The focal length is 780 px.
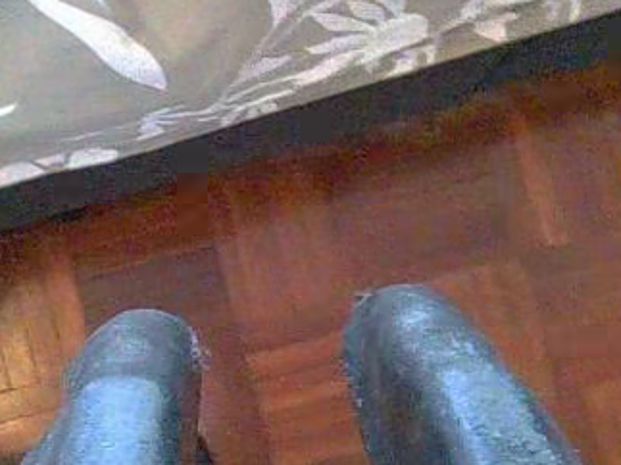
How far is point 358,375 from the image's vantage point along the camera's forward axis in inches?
3.89

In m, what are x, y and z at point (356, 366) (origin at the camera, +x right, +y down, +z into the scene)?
(0.006, 0.017, 0.098)

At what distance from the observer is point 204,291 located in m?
0.676

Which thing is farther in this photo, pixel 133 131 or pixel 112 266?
pixel 112 266

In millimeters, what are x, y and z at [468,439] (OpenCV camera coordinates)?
(13, 17, 64)

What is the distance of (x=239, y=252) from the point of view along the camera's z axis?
0.682 m

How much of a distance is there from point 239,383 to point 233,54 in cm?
36.1

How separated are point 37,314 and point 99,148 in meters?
0.280

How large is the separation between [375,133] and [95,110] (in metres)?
0.360

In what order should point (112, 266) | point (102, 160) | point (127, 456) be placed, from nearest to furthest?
point (127, 456) → point (102, 160) → point (112, 266)

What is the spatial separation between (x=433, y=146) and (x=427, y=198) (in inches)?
1.87

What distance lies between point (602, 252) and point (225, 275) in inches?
13.63

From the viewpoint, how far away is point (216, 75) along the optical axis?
39.7 centimetres

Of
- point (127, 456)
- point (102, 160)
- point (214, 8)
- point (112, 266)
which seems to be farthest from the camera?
point (112, 266)

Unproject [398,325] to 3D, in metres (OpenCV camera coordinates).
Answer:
(0.010, 0.010, 0.085)

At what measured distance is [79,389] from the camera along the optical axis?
0.072 meters

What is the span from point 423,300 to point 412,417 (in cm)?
2.0

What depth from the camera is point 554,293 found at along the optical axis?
2.328 feet

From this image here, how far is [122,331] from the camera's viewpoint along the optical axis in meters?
0.087

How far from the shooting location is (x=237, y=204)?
686mm

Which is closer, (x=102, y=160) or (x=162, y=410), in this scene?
(x=162, y=410)

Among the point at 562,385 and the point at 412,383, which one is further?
the point at 562,385

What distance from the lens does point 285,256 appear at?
2.251ft
